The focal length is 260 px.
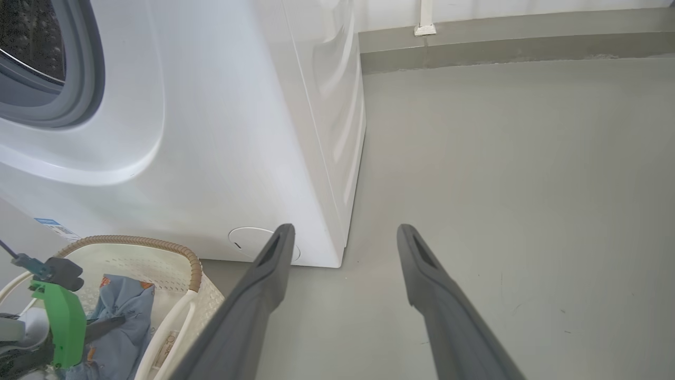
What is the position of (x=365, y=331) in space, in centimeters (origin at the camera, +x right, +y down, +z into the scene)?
(3.9, 18.8, 33.7)

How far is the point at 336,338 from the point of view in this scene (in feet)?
1.106

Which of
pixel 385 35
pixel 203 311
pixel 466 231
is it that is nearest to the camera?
pixel 203 311

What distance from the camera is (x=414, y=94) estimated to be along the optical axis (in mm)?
736

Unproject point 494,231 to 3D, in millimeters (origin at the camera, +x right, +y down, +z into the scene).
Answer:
(251, 70, 405)

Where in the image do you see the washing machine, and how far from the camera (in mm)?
(221, 132), 218 mm

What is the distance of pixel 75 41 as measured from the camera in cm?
19.2

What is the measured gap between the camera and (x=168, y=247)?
33.1 cm

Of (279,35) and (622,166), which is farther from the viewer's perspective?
(622,166)

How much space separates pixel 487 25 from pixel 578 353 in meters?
0.959

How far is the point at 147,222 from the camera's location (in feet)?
1.210

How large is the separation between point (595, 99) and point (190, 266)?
91.0 centimetres

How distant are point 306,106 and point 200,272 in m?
0.223

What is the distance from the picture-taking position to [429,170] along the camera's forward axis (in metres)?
0.523

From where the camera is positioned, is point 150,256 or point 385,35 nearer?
point 150,256

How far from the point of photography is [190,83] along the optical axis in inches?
7.35

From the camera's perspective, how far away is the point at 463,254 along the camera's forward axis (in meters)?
0.387

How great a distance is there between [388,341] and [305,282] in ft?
0.476
